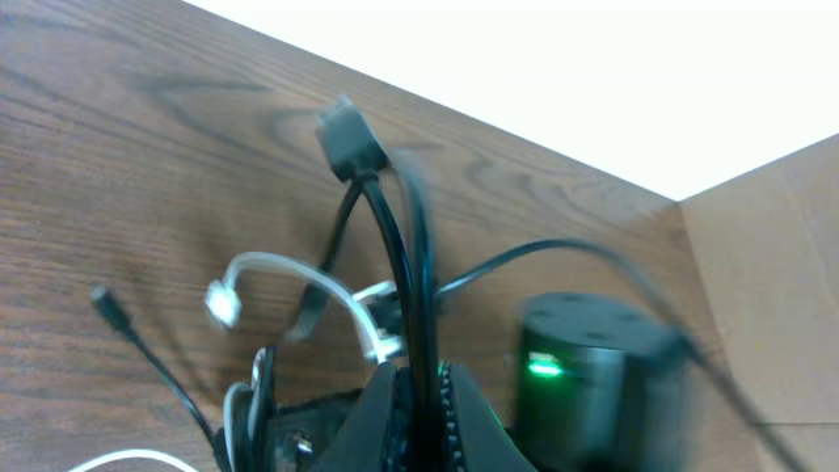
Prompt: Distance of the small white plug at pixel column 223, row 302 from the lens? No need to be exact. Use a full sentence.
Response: The camera sees the small white plug at pixel column 223, row 302 at a depth of 31 cm.

